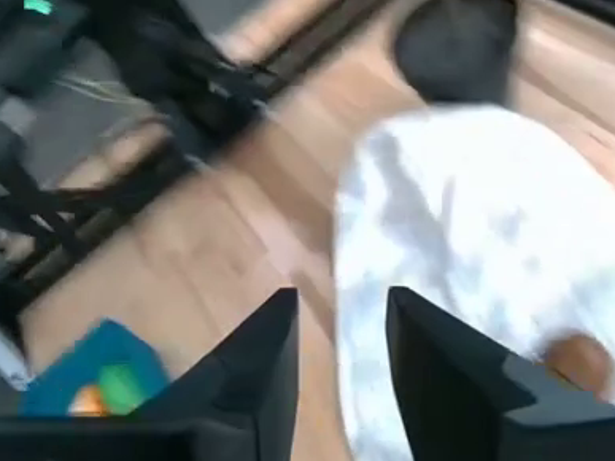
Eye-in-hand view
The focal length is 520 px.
**Question:** Depth of the spot at (x=288, y=164) from the viewer? Round it.
**Answer:** I'd say 60 cm.

**Question:** If you measured from the camera, would the spot at (x=590, y=85) or the spot at (x=531, y=371) be closer?
**Answer:** The spot at (x=531, y=371), by the look of it.

**Question:** The spot at (x=595, y=188) or the spot at (x=418, y=321), which one's closer?
**Answer:** The nearer one is the spot at (x=418, y=321).

**Question:** Which one is closer to the lens, the spot at (x=0, y=118) or the spot at (x=485, y=242), in this image?
**Answer:** The spot at (x=0, y=118).

**Question:** Measure how far the spot at (x=0, y=118) and the spot at (x=595, y=188) are from each other. Round it.
**Answer:** Estimated: 43 cm.

